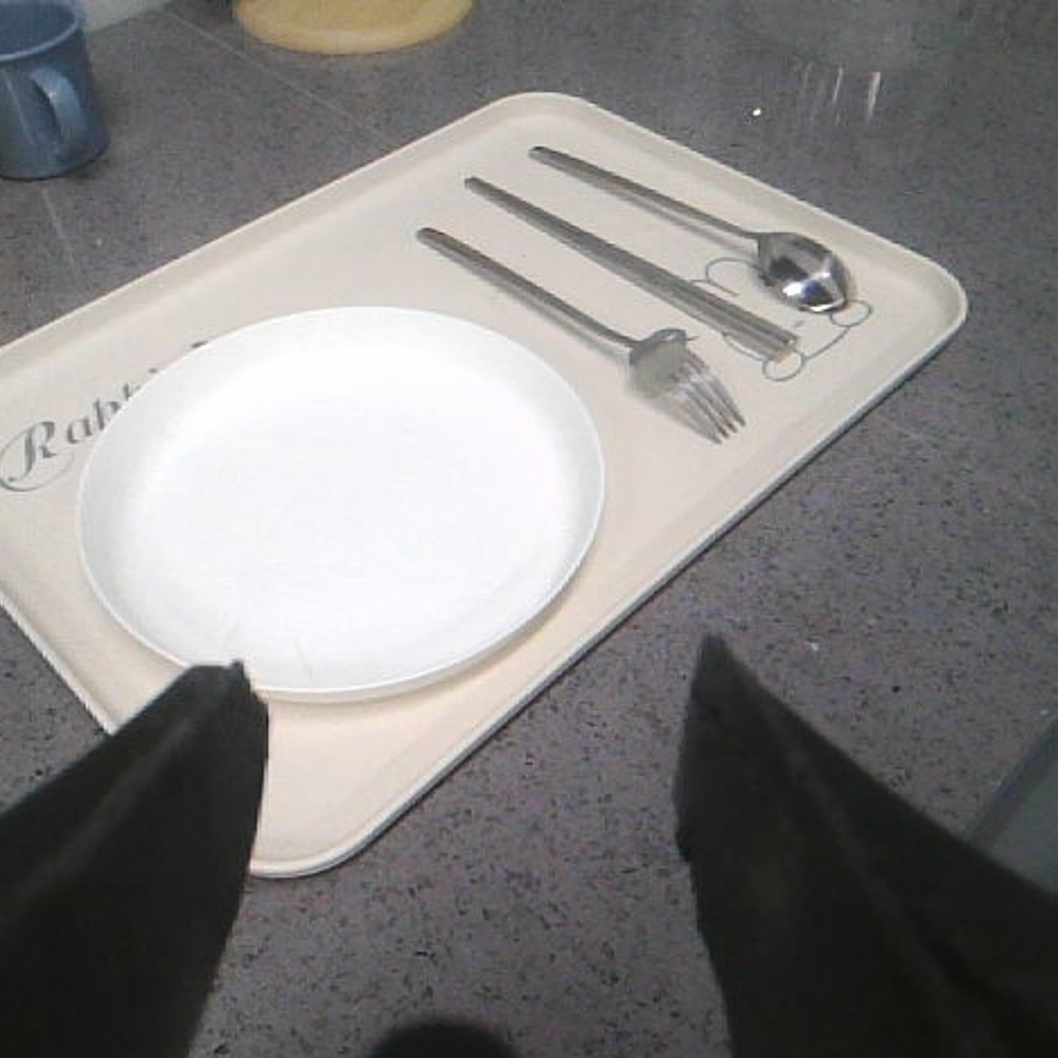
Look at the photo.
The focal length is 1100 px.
The actual distance between the white plate located at column 344, row 497 and the spoon located at column 799, row 269 is close to 22.7 cm.
The spoon located at column 799, row 269 lies at roughly 48.2 cm from the camera.
Width-wise, the white plate comes in at 18.1 cm.
